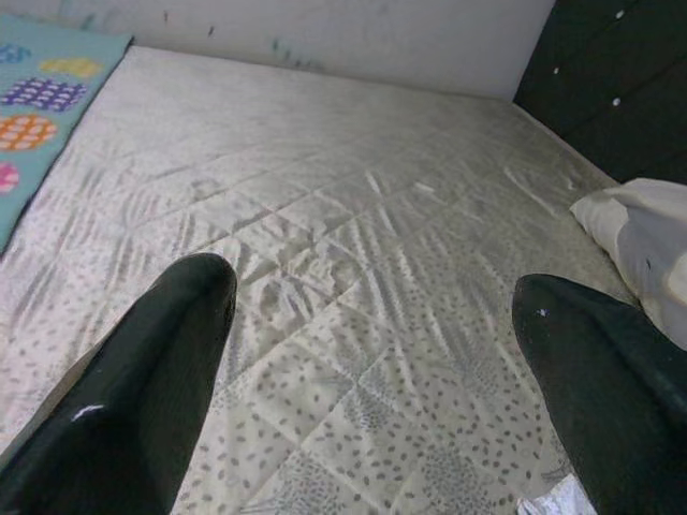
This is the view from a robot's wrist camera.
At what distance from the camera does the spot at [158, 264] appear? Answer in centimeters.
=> Maybe 54.4 centimeters.
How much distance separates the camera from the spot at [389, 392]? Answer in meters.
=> Approximately 0.467 meters.
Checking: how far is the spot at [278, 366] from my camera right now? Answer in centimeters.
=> Close to 46.4 centimeters.
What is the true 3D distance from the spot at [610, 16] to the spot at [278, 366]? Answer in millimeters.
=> Around 1226 millimeters, point to point.
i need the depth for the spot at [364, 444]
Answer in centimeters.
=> Estimated at 41.5 centimeters.
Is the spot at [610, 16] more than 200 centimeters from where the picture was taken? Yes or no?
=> no
